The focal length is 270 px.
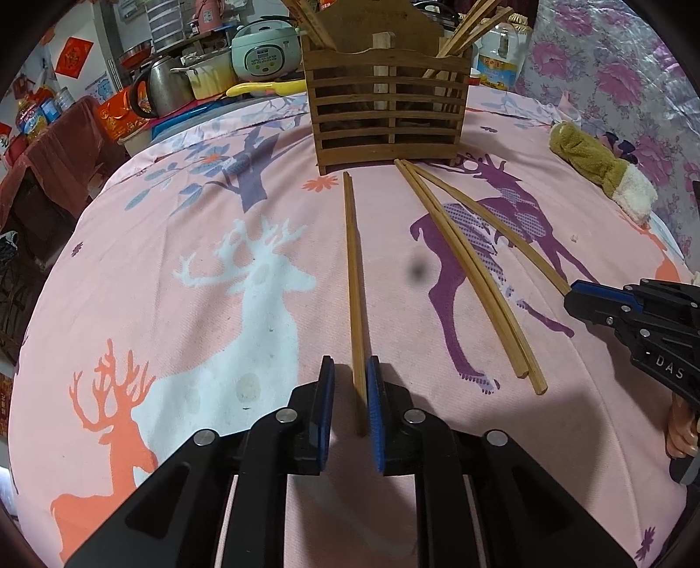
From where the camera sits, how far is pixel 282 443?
0.068m

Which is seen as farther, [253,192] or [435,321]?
[253,192]

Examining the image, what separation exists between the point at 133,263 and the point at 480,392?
10.69 inches

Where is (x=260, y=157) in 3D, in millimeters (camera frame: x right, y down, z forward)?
(-98, -151, 250)

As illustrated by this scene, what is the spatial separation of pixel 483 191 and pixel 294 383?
217 mm

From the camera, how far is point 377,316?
143mm

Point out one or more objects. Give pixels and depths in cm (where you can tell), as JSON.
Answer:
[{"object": "cloth", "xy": [175, 227], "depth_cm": 19.4}, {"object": "rice cooker", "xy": [263, 54]}, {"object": "slatted wooden holder", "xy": [387, 120], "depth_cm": 19.8}]

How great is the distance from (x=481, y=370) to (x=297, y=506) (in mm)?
110

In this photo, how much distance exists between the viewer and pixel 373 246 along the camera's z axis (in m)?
0.171

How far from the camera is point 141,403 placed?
112 millimetres

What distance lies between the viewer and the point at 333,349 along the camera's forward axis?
5.24 inches

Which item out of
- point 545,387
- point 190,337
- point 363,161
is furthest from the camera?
point 363,161

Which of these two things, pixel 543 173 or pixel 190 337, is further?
pixel 543 173

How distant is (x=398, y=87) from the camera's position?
0.174m

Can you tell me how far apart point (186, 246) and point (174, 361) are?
0.097m

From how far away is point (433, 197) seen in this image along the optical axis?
0.197 metres

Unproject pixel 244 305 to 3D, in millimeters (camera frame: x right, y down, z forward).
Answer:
(-62, 5, 149)

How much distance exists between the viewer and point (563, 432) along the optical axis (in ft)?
0.320
